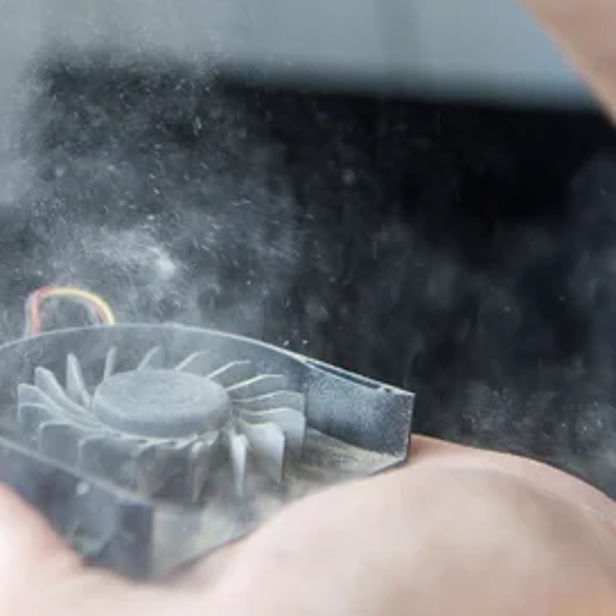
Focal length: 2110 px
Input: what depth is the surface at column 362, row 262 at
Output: 411 millimeters.
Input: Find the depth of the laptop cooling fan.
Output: 317 millimeters.
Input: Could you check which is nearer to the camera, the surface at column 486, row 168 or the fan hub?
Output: The fan hub.
